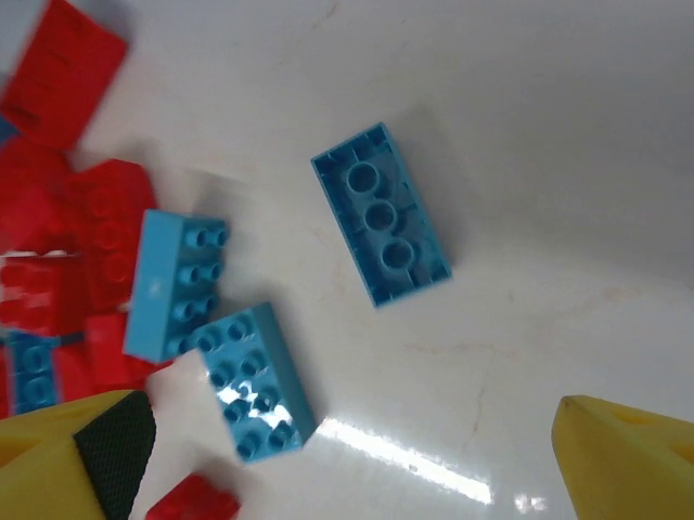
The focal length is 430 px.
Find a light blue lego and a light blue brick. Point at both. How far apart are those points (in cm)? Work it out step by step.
Light blue lego: at (252, 373), depth ≈ 18.2 cm
Light blue brick: at (370, 190), depth ≈ 16.7 cm
Difference across the image ≈ 9.1 cm
Depth difference = 18.2 - 16.7 = 1.5 cm
Total distance = √(difference across the image² + depth difference²) = √(9.1² + 1.5²) = 9.2 cm
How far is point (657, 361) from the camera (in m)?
0.158
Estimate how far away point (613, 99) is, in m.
0.158
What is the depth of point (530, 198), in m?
0.168
